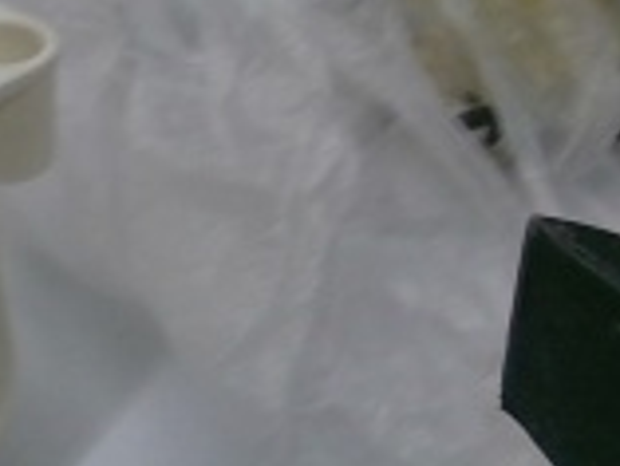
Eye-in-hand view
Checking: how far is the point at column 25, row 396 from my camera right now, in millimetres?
185 mm
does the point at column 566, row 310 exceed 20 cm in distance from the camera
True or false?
false
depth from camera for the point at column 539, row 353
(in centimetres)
9.8 cm
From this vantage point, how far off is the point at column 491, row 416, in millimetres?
213 mm
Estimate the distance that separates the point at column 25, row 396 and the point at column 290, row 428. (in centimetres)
6.0 cm
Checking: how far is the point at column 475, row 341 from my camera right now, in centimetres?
22.9 cm
